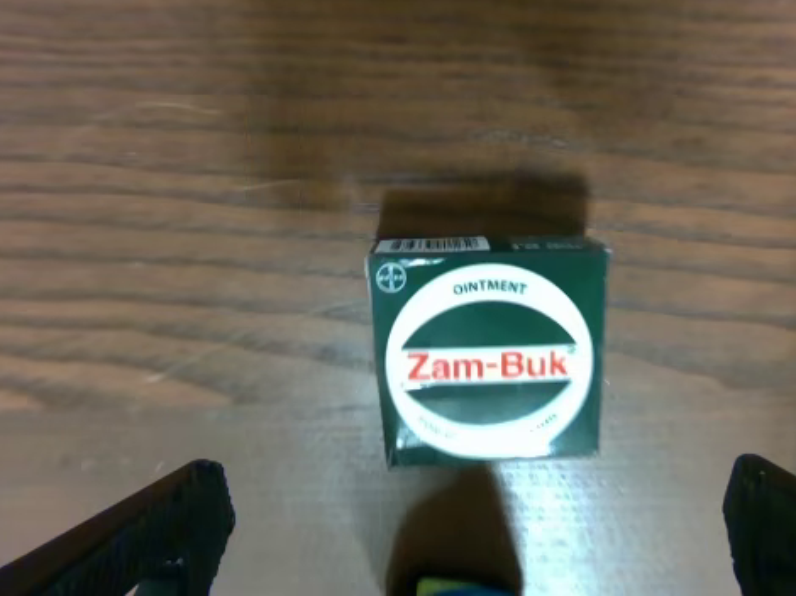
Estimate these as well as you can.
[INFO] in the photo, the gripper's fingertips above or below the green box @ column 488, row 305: below
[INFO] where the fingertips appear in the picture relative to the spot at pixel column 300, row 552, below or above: above
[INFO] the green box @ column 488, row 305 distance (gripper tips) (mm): 58
